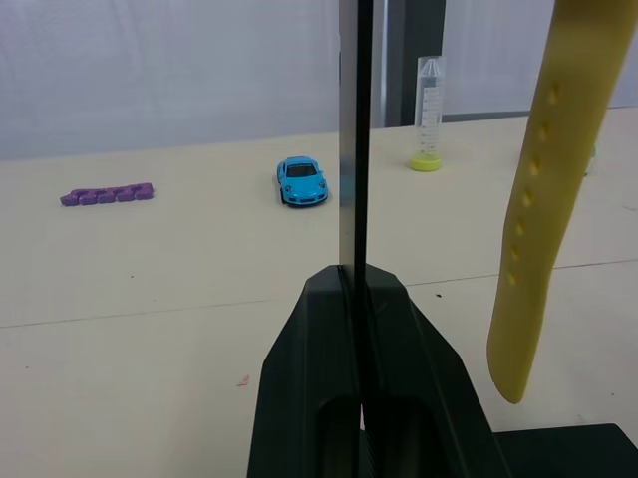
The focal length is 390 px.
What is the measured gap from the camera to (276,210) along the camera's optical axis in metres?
0.38

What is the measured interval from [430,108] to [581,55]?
40.2 centimetres

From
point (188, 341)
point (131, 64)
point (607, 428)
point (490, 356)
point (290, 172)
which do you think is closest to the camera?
point (490, 356)

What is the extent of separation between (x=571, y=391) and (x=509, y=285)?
140 mm

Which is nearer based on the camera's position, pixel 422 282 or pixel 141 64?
pixel 422 282

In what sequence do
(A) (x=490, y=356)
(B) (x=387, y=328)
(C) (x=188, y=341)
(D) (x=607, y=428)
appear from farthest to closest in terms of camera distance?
(C) (x=188, y=341) → (D) (x=607, y=428) → (A) (x=490, y=356) → (B) (x=387, y=328)

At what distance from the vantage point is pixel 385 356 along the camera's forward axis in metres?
0.06

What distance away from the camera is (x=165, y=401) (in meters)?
0.19

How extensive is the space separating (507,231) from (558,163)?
0.060ft

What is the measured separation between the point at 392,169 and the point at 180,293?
0.951 feet

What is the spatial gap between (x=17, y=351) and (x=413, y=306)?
0.25m

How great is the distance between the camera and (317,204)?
15.15 inches

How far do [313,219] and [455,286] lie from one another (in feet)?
0.48

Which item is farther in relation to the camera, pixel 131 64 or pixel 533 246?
pixel 131 64

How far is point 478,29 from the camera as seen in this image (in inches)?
27.83

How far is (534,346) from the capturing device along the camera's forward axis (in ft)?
0.28

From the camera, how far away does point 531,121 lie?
0.07m

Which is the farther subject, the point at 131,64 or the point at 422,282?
the point at 131,64

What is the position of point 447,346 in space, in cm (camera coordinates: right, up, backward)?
(2.4, -2.0, -7.0)

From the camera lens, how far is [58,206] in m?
0.42

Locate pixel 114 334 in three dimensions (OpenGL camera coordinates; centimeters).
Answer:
(-11.9, -5.8, -23.1)

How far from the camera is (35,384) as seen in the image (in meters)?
0.20

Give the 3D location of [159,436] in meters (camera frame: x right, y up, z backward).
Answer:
(-0.068, -0.088, -0.170)
